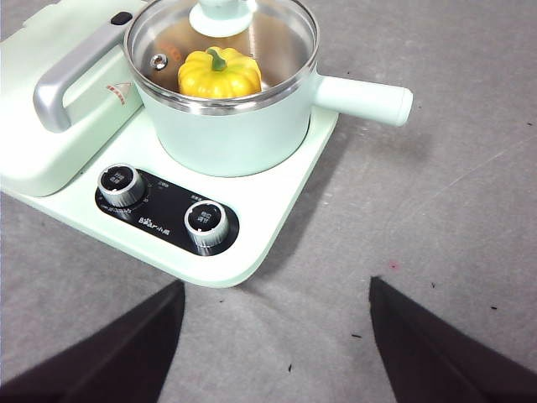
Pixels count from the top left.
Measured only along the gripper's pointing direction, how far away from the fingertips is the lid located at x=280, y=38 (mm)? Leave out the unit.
275
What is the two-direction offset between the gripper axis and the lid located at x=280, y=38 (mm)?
5 right; 85 up
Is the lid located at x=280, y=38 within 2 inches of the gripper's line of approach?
No
